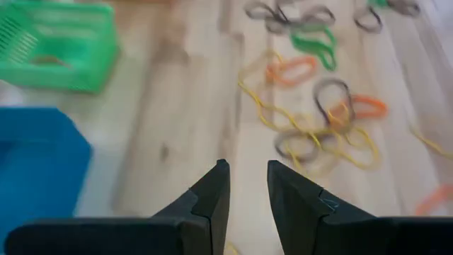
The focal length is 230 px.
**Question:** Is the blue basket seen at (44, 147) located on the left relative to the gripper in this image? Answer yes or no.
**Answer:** yes

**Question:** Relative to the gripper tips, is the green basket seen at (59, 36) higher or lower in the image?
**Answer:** higher

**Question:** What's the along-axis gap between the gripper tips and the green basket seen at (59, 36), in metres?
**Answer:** 0.268

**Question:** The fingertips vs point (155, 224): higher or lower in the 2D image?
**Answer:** higher

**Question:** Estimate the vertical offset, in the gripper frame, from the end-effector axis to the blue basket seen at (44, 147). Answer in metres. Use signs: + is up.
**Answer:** -0.056

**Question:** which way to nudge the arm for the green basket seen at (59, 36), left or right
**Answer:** left

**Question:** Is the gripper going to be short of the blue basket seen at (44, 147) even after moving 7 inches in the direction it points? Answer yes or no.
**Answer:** no

